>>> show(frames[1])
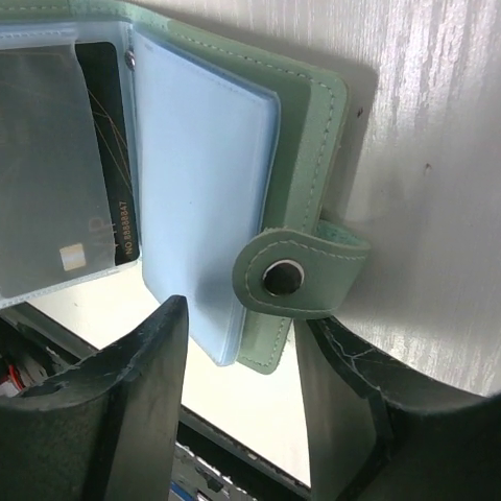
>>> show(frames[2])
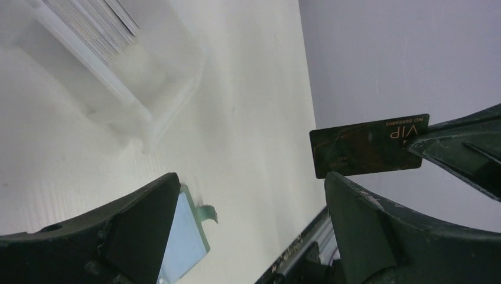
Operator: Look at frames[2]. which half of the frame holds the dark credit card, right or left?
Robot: right
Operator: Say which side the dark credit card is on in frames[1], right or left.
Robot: left
